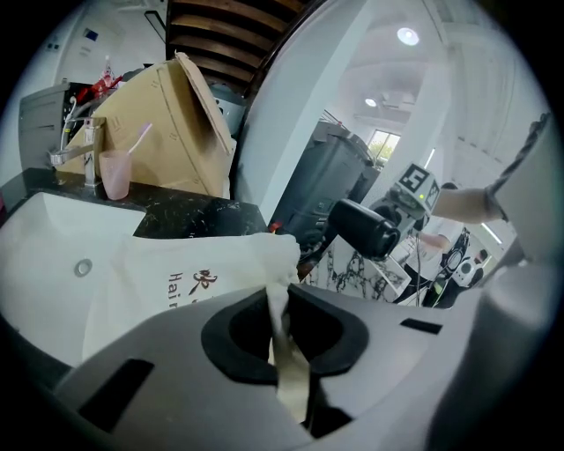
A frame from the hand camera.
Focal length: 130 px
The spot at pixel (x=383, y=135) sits 382.2 centimeters from the camera.
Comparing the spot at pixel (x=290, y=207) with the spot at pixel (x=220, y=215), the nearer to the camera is the spot at pixel (x=220, y=215).
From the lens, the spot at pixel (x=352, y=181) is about 91.6 centimeters away.
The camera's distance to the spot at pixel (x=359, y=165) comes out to 83.1 centimeters.
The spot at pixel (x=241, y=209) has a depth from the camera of 38.0 centimeters.
